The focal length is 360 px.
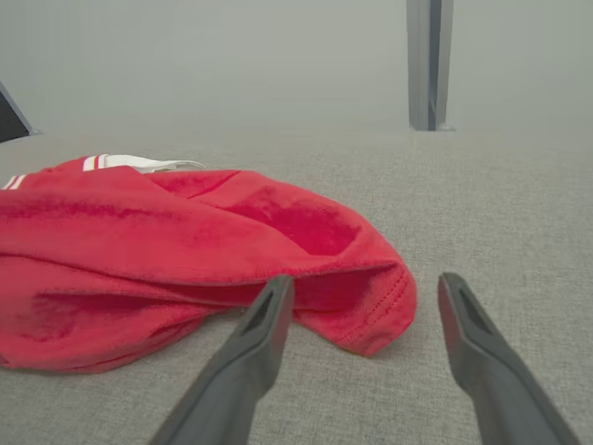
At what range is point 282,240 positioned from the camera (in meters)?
0.189

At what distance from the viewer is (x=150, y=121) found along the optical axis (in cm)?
87.4

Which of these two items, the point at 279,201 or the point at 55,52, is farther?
the point at 55,52

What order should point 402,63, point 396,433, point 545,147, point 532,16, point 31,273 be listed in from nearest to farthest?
1. point 396,433
2. point 31,273
3. point 545,147
4. point 532,16
5. point 402,63

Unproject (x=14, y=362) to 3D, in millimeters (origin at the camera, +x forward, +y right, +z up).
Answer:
(203, -145, -73)

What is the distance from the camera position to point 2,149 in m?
0.571

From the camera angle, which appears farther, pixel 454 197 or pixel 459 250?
pixel 454 197

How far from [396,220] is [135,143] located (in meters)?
0.343

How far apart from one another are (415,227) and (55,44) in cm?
93.0

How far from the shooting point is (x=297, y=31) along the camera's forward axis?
0.643 metres

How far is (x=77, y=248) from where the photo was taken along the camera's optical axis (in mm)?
214

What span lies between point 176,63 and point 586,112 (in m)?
0.752

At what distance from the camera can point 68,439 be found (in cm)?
18.0

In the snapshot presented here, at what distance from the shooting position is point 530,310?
0.168m

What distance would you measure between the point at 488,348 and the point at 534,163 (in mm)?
274

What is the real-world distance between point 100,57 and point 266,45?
0.381 metres

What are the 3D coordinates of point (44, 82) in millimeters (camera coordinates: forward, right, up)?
(945, -573, 317)

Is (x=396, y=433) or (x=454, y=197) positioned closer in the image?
(x=396, y=433)

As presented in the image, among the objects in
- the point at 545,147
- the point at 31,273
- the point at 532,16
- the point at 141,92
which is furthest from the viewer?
the point at 141,92

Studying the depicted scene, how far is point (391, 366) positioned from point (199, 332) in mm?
107

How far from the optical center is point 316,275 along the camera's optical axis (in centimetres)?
16.6

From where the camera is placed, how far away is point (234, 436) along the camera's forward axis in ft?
0.215

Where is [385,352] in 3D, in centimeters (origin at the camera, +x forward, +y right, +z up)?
(16.9, 4.3, -6.4)
